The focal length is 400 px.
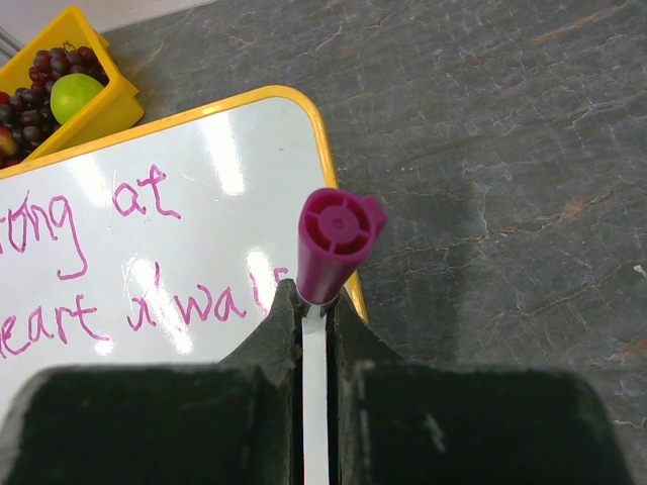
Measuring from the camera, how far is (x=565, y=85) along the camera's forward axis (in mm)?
326

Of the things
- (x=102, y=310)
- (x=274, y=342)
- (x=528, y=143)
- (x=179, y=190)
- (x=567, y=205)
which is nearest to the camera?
(x=274, y=342)

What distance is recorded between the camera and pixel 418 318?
0.30 meters

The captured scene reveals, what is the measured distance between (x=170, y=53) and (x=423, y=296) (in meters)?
0.49

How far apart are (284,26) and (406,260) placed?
0.34m

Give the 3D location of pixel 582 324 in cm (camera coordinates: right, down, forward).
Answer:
(17.5, 5.5, 26.2)

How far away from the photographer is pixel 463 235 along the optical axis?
1.025 feet

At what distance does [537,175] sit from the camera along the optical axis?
1.010ft

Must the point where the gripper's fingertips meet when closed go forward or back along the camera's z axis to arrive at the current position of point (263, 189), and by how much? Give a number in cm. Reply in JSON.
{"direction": "forward", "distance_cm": 5.7}

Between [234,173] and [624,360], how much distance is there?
0.869 feet

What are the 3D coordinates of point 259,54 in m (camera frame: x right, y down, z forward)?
(-0.076, -0.231, 0.481)

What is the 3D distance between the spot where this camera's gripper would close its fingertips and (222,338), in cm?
10.4

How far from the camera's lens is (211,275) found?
22.4 centimetres

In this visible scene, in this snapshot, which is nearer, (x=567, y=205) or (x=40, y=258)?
(x=40, y=258)

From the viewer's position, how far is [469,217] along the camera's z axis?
1.034 ft

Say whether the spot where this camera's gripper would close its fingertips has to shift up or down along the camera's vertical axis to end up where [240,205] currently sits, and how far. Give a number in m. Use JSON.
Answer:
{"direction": "up", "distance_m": 0.038}

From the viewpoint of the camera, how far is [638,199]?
0.28 m

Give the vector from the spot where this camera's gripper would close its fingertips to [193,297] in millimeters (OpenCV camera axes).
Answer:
(-72, 13, 81)

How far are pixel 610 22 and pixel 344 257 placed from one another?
1.326ft

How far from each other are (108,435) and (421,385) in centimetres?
2.5

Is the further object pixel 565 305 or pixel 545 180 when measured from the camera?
pixel 545 180

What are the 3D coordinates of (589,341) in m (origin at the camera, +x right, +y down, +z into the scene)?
(0.176, 0.064, 0.257)

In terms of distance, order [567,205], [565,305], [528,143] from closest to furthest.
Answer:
1. [565,305]
2. [567,205]
3. [528,143]

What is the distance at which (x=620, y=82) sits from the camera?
0.31 metres

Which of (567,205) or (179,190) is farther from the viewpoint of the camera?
(567,205)

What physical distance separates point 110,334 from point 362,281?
0.617 ft

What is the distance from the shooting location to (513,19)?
1.206 feet
